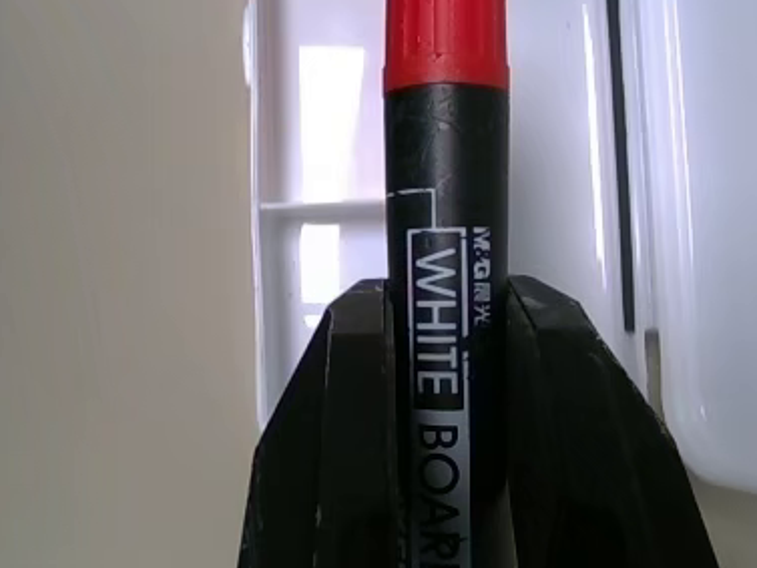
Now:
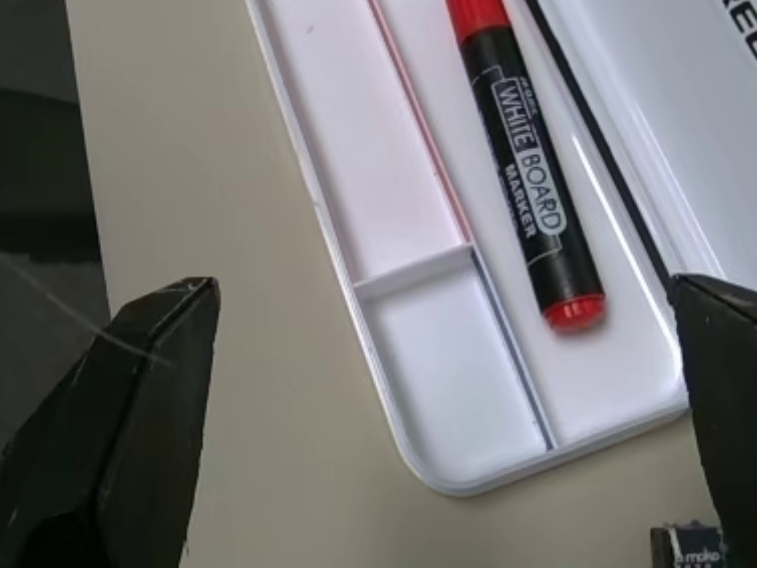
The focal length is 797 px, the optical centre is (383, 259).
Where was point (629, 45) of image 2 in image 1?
[703, 14]
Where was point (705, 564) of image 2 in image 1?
out of view
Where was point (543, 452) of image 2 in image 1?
hidden
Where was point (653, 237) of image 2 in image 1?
[634, 268]
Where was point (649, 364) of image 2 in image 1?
hidden
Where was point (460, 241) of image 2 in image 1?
hidden
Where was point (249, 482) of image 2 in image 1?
[81, 393]
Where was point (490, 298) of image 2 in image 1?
hidden
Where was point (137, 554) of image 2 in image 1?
on the gripper
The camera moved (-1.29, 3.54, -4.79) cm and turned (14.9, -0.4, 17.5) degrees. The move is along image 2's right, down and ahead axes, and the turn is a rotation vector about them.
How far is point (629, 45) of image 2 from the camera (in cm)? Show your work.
Match in image 1: (703, 14)
Lens distortion: small
Corrected for the turn = (703, 14) rotated by (-14.9, 0.4, -17.5) degrees = (638, 145)
Parallax in y = 145 - 45 = 100 px
Pixels from centre = 145 - 259 = -114 px
Depth = (focal length · move down - pixels from centre · move ahead) / parallax = (797 · 3.54 - (-114) · (-4.79)) / 100 = (2821.38 - 546.06) / 100 = 2275.32 / 100 = 22.8 cm
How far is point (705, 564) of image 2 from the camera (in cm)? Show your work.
Match in image 1: out of view, so can't triangulate
Depth ≈ 19.1 cm
